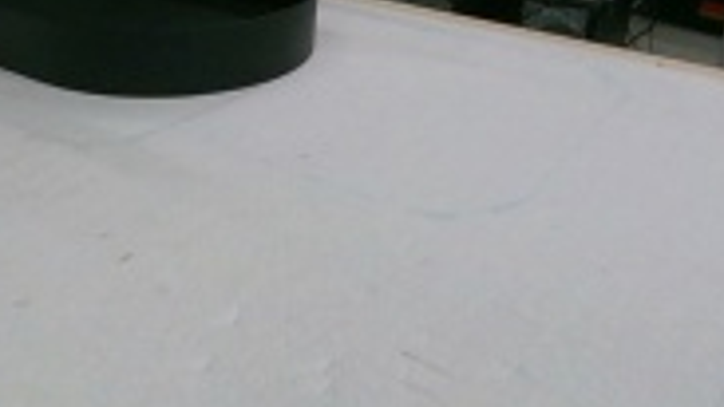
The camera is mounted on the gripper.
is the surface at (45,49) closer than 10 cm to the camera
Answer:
No.
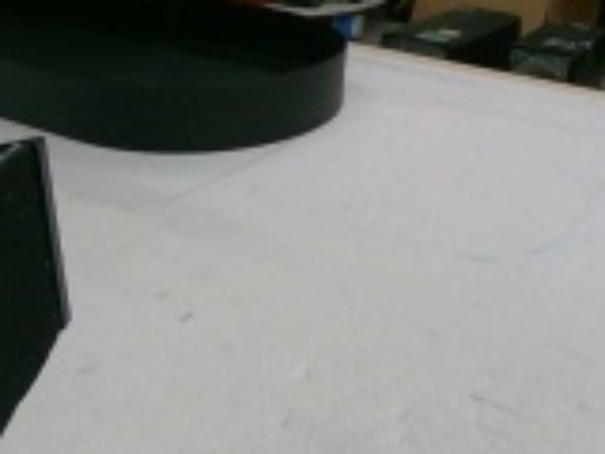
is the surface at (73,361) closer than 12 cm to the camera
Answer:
No.
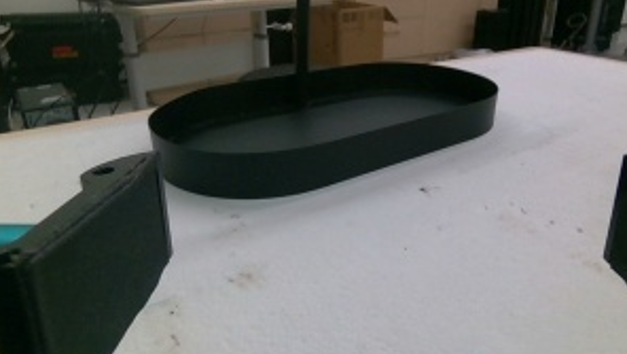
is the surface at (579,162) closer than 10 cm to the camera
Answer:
No.
